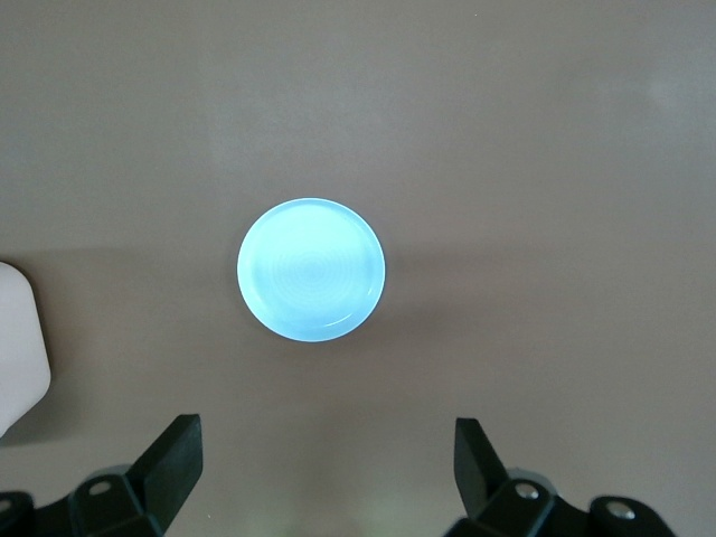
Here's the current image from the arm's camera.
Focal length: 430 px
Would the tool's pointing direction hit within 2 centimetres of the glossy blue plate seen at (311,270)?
no
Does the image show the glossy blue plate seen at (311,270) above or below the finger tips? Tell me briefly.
In the image, the glossy blue plate seen at (311,270) is above the finger tips.
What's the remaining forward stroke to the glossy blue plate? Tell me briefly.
40 centimetres.
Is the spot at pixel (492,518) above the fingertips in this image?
No.
